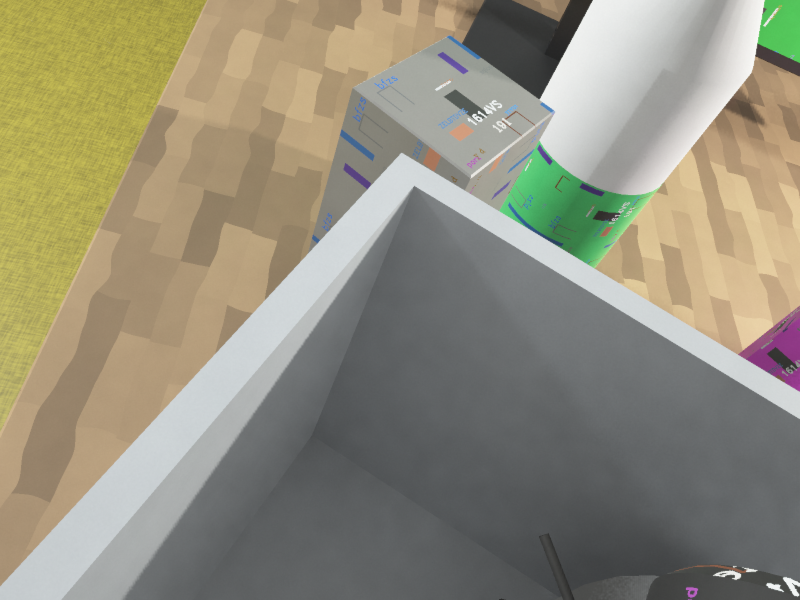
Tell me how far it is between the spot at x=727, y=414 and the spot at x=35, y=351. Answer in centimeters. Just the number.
107.8

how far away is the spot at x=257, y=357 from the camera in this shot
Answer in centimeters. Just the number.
19.7

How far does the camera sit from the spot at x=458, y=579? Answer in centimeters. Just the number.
39.8

